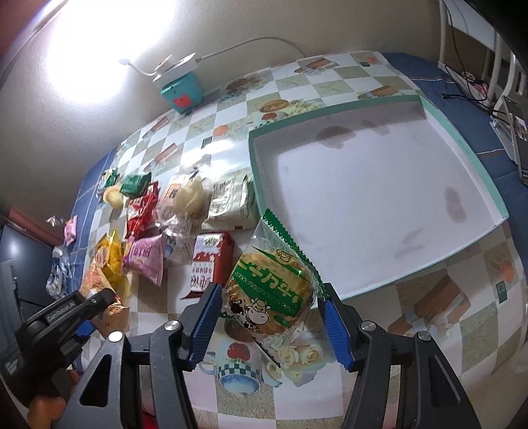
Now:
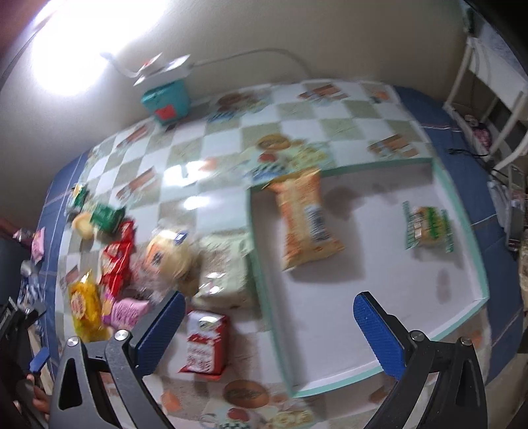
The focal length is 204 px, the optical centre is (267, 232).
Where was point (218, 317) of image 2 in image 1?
[221, 234]
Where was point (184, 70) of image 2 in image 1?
[193, 64]
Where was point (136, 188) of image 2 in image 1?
[160, 160]
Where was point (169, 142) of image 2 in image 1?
[187, 123]
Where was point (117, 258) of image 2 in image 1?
[141, 207]
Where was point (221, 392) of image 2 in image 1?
[223, 322]
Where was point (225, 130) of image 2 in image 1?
[233, 105]
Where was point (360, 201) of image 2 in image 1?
[352, 135]
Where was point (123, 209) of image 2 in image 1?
[149, 174]
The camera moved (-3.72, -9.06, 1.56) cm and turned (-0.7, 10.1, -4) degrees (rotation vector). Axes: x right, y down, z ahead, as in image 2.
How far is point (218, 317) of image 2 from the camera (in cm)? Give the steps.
Match in image 1: (221, 234)
Lens distortion: too large to triangulate
Depth by eye ≈ 18.6 cm
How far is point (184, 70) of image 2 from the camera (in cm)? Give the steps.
Match in image 1: (193, 64)
Lens distortion: too large to triangulate
Depth by eye ≈ 25.0 cm
